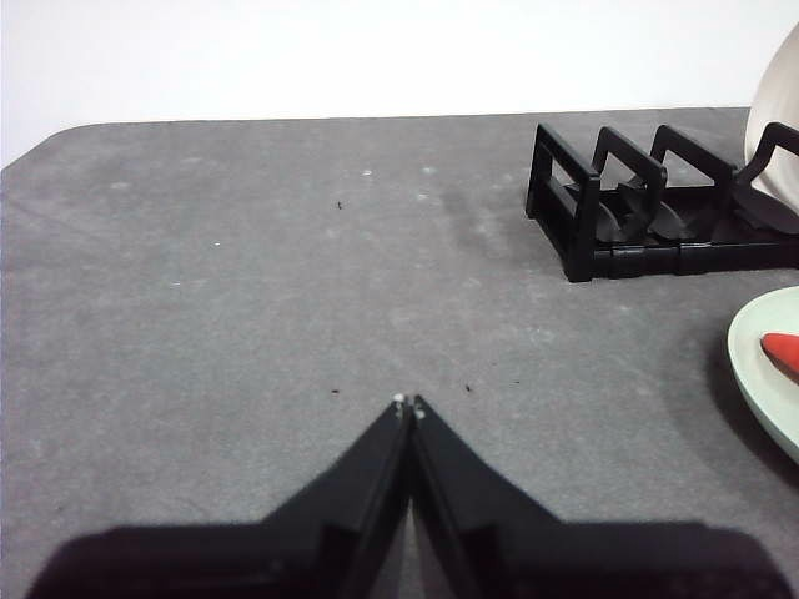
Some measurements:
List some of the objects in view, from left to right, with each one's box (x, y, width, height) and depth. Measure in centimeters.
- black dish rack: [526, 122, 273, 160]; 39.9 cm
- white plate: [728, 287, 71, 176]; 30.4 cm

